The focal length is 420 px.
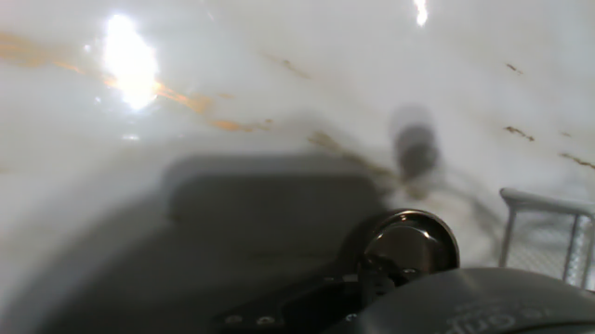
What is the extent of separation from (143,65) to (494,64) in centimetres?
17.7

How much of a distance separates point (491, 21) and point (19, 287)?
25.4cm

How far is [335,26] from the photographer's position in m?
0.198

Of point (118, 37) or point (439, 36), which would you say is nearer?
point (118, 37)

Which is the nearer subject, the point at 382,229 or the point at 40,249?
the point at 40,249

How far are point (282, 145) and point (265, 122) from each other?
13mm

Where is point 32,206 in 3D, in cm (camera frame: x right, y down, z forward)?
(-10.9, 1.5, 16.9)

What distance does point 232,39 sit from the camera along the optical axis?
0.184 meters

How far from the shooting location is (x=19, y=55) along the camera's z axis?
6.37 inches

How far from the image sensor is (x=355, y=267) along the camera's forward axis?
21.3 cm

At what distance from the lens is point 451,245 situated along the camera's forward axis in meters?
0.215

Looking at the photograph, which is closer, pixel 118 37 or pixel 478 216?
pixel 118 37

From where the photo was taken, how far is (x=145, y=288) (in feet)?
0.608

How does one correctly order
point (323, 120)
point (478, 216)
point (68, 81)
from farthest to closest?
point (478, 216) > point (323, 120) > point (68, 81)

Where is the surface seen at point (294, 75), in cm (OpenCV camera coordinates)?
(-0.4, -4.3, 19.4)

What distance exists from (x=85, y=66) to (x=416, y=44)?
152 mm

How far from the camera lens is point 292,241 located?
20.3 centimetres

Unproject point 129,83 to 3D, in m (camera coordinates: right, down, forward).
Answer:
(-0.072, -0.035, 0.174)

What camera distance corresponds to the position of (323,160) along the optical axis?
0.668 feet

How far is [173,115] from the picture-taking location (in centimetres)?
18.1

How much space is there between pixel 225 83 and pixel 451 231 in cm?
13.4

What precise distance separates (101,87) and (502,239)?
221 mm

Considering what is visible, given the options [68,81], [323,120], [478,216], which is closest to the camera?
[68,81]
